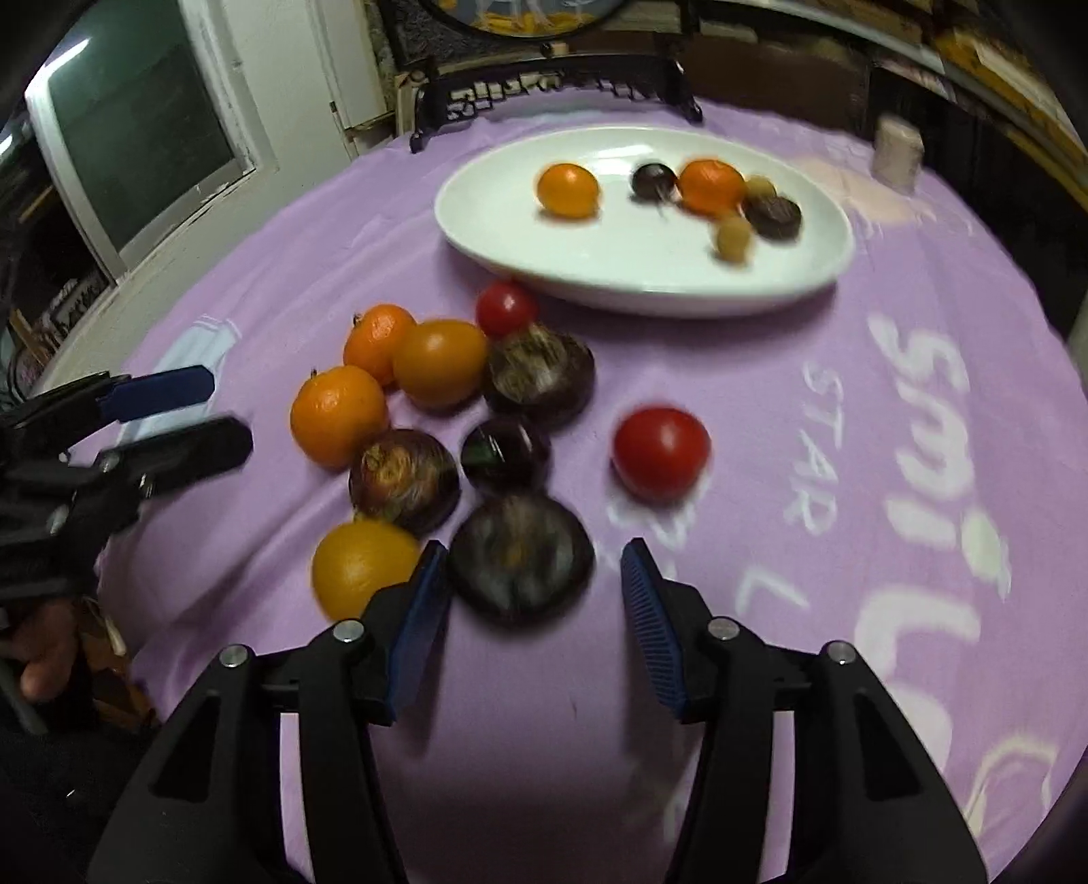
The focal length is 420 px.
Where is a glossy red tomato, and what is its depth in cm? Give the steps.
Location: (659, 446)
Edges: (640, 497), (677, 409)
Span in pixels = sqrt((677 - 640)^2 + (497 - 409)^2) = 95 px
Physical span ≈ 2.9 cm
Depth = focal length * physical span / span in pixels = 420 * 2.9 / 95 = 12.8 cm
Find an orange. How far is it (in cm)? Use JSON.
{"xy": [338, 409], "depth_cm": 13.9}
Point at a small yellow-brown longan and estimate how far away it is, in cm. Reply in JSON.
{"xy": [734, 234], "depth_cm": 18.0}
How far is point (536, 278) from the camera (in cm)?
16.0
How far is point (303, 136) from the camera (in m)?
0.918
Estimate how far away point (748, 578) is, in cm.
11.6
